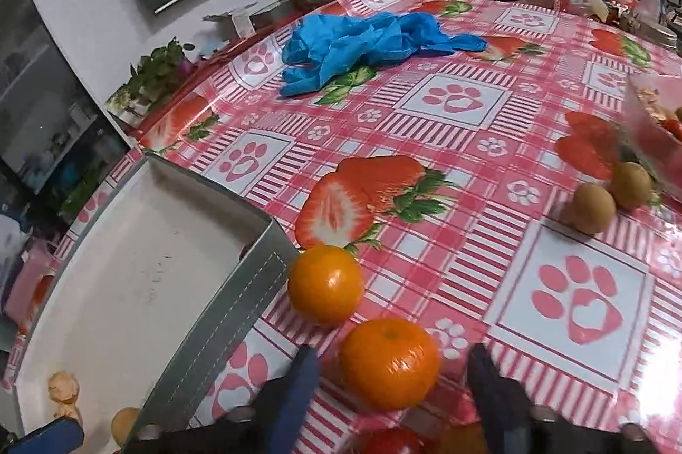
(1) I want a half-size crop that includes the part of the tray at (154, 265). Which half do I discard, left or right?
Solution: right
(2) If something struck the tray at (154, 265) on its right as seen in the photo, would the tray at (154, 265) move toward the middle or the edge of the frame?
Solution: the edge
